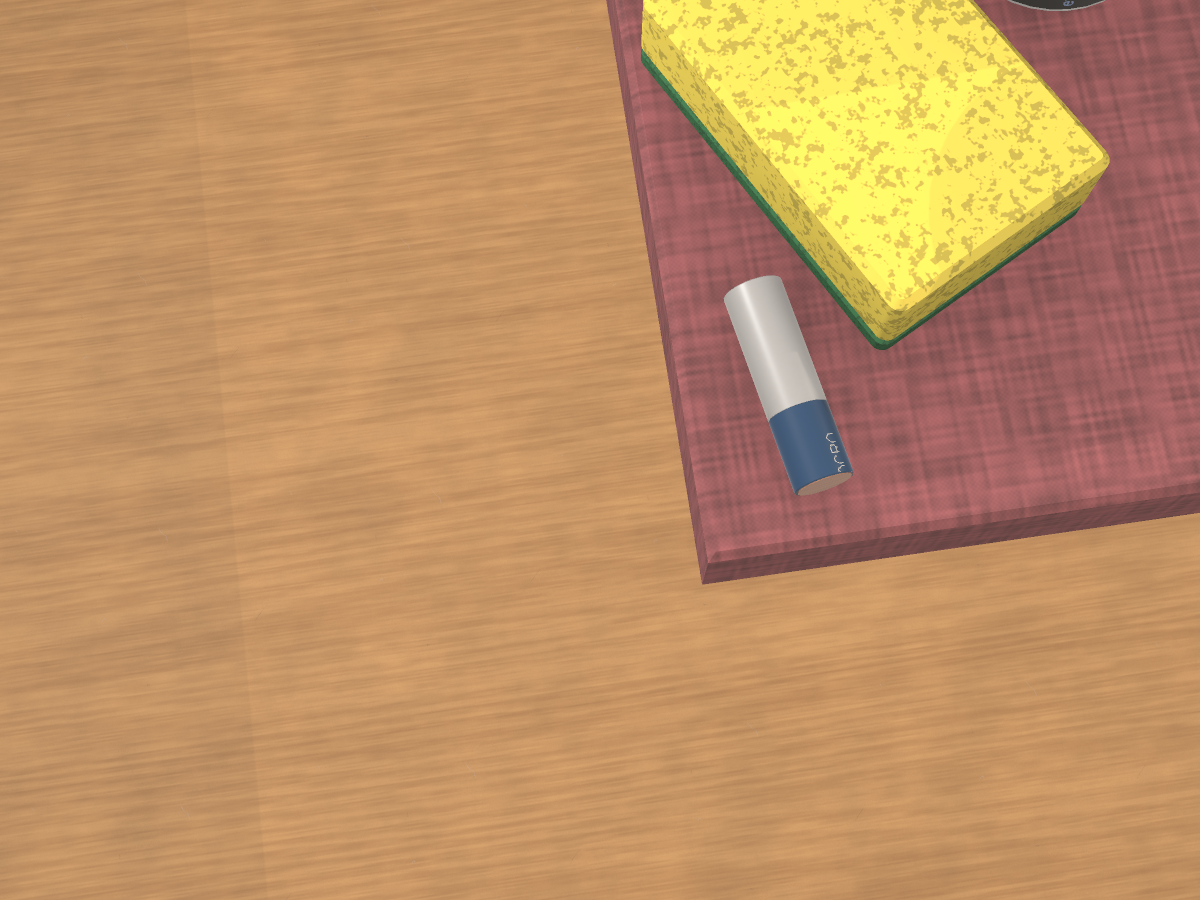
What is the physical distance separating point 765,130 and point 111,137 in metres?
1.062

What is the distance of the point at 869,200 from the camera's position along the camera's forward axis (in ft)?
1.276

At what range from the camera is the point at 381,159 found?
1.349 meters

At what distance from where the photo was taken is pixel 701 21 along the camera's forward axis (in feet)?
1.315

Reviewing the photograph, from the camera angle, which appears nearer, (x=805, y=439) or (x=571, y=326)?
(x=805, y=439)

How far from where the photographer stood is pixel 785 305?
1.315 feet

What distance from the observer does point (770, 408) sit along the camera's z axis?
0.396 meters

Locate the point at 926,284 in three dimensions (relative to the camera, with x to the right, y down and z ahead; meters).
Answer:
(0.072, -0.037, 0.384)

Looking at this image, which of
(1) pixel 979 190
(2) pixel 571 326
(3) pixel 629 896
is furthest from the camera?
(2) pixel 571 326

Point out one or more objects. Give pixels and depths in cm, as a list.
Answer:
- battery [788, 385]: 39.4 cm

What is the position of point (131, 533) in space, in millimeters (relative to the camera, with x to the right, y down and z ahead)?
(-343, 61, 1270)

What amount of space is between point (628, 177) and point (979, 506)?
0.972 m

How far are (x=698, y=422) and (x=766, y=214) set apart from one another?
0.178ft

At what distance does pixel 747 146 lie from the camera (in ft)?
1.315

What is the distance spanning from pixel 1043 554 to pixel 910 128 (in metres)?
0.919

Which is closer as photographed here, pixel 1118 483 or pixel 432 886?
pixel 1118 483

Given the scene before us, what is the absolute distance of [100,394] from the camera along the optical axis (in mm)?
1298

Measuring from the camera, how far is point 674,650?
4.088ft
